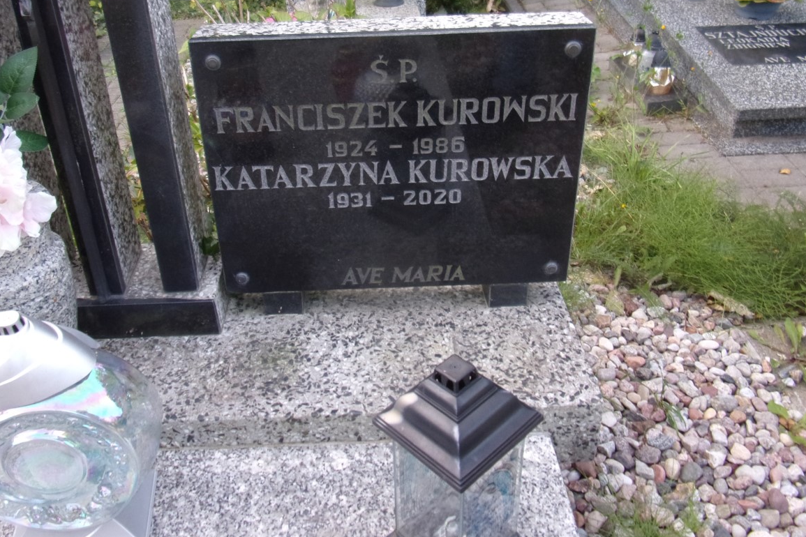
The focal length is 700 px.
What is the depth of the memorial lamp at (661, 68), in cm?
259.0
